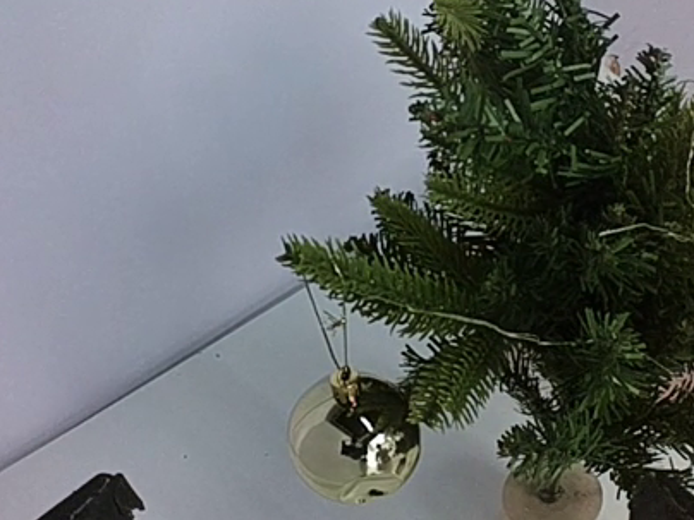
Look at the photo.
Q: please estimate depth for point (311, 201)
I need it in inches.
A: I'd say 28.4 in.
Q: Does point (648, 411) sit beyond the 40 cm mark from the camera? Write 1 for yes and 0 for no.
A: 0
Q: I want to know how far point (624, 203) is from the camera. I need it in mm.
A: Depth: 190 mm.
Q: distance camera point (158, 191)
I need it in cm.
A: The camera is 57.4 cm from point (158, 191).
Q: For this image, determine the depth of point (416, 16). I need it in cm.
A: 73.4 cm.
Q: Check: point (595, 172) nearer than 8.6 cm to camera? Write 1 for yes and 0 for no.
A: 0
